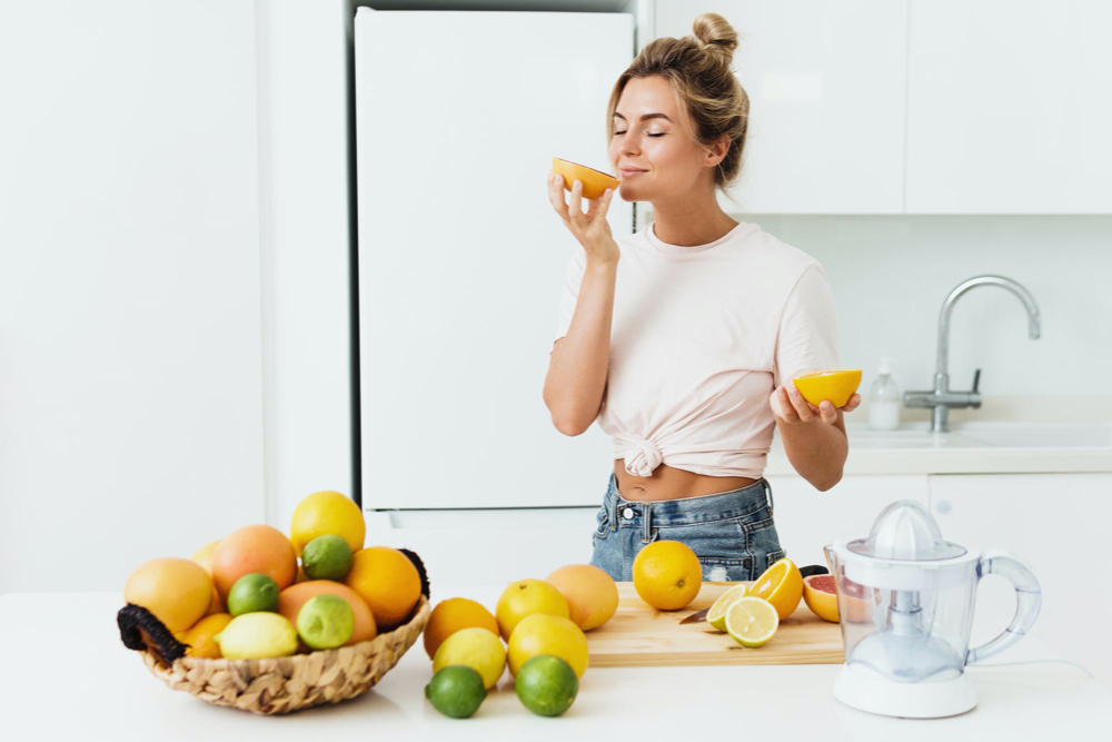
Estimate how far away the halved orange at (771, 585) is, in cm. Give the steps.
Opposite edges: (788, 558), (758, 597)
Actual span ≈ 5.4 cm
Apparent span = √((788 - 758)² + (597 - 558)²) = 49 px
Focal length ≈ 1030 px
Distance = focal length × actual span / apparent span = 1030 × 5.4 / 49 = 113.5 cm
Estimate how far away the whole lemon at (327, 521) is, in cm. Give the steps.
Opposite edges: (290, 523), (364, 523)
Actual span ≈ 7.1 cm
Apparent span = 364 - 290 = 74 px
Distance = focal length × actual span / apparent span = 1030 × 7.1 / 74 = 98.8 cm
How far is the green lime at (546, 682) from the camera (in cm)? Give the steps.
Opposite edges: (514, 686), (578, 686)
Actual span ≈ 5.5 cm
Apparent span = 578 - 514 = 64 px
Distance = focal length × actual span / apparent span = 1030 × 5.5 / 64 = 88.5 cm
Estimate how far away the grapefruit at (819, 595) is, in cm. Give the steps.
Opposite edges: (826, 573), (832, 622)
Actual span ≈ 5.4 cm
Apparent span = √((832 - 826)² + (622 - 573)²) = 49 px
Distance = focal length × actual span / apparent span = 1030 × 5.4 / 49 = 113.5 cm
